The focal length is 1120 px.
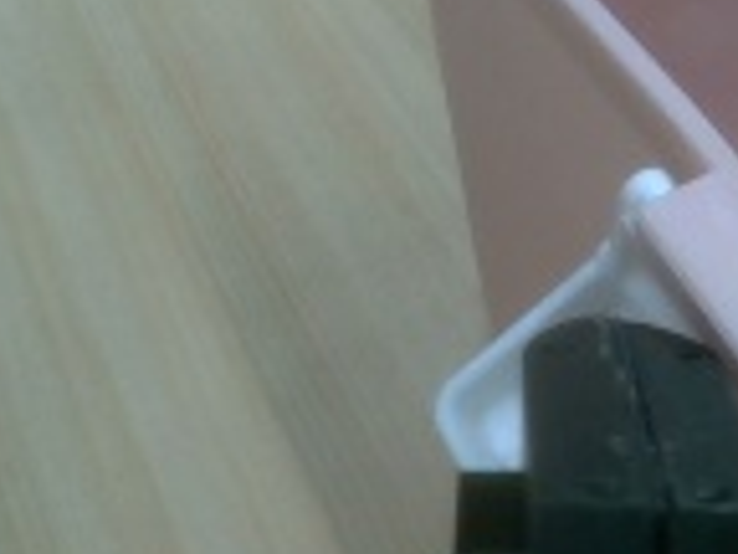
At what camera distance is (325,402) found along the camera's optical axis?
0.776 ft

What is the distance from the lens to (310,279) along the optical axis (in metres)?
0.26

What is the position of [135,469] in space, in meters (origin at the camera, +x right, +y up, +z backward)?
(-0.047, -0.040, -0.233)

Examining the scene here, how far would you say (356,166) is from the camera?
275 millimetres

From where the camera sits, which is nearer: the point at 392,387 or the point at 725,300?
the point at 725,300

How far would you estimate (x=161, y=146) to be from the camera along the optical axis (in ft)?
0.94

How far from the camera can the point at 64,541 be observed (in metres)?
0.23

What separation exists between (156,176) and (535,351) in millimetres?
203

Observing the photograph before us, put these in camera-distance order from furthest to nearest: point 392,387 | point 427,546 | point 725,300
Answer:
point 392,387
point 427,546
point 725,300

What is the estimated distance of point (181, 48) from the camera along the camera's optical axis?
0.31 metres

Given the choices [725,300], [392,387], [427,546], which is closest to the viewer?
[725,300]

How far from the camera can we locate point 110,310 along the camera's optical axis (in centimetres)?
25.9

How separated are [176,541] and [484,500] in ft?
0.50

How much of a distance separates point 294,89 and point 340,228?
4.8cm

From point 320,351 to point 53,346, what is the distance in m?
0.06

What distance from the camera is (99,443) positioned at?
238mm

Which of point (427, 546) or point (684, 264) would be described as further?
point (427, 546)

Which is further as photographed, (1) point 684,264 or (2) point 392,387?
(2) point 392,387

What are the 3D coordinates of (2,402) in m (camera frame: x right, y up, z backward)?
(-0.077, -0.027, -0.248)

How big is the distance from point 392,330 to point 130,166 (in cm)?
8.4

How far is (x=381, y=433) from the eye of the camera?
0.755 feet

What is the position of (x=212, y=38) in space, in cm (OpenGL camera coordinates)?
(-4.0, 6.3, -30.9)
